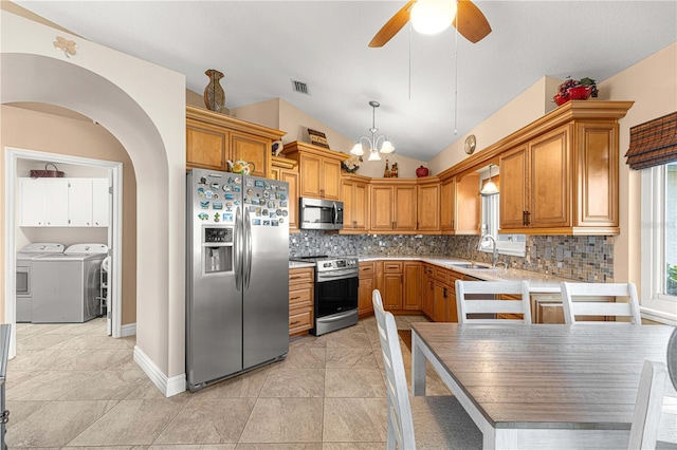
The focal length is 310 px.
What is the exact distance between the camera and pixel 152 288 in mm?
2707

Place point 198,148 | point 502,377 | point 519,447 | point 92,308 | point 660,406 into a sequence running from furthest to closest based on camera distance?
point 92,308 > point 198,148 > point 502,377 > point 519,447 > point 660,406

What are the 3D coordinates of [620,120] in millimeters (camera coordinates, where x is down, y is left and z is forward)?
(-765, -2070, 2295)

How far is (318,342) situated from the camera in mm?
3627

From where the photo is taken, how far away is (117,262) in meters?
3.81

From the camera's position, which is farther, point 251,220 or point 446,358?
point 251,220

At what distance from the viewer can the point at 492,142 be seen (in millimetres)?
3488

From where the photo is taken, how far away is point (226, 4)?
2.47m

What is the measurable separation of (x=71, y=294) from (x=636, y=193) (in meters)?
6.21

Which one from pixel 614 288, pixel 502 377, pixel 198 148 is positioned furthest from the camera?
pixel 198 148

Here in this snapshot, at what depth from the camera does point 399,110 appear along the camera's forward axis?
3740mm

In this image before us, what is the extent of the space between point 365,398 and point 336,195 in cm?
282

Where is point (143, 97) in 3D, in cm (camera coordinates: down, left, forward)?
(-95, 146, 233)

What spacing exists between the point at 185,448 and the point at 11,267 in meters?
2.87

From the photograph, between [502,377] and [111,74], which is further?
[111,74]

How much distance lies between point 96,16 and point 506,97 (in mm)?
3861

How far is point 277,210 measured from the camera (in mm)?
3035

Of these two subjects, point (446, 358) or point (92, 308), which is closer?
point (446, 358)

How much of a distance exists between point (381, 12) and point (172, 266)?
8.12 ft

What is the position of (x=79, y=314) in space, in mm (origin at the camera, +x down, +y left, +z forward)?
(1220, 3529, 4266)

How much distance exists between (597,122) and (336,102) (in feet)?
8.61

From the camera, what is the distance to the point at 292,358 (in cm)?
316

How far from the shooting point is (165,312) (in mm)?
2521
